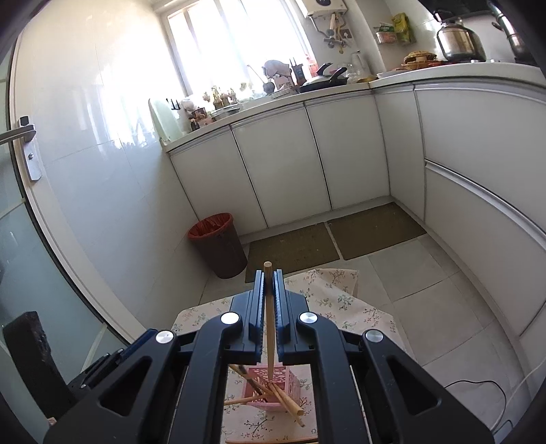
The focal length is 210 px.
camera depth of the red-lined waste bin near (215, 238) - 39.4 inches.
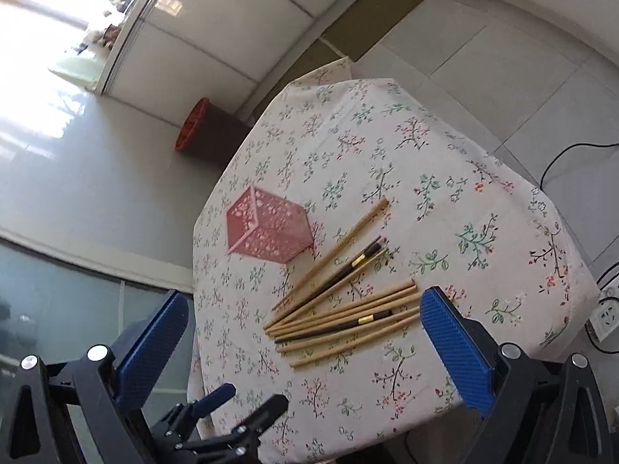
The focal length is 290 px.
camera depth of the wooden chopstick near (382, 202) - 13.2 inches.
